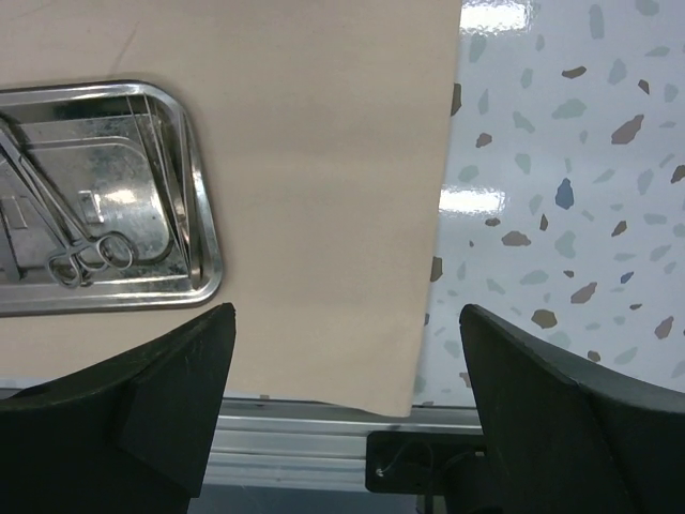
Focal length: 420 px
<question>Is the separation between the tray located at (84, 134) and the tool tip below 500mm? (Y/N)</question>
<answer>Y.</answer>
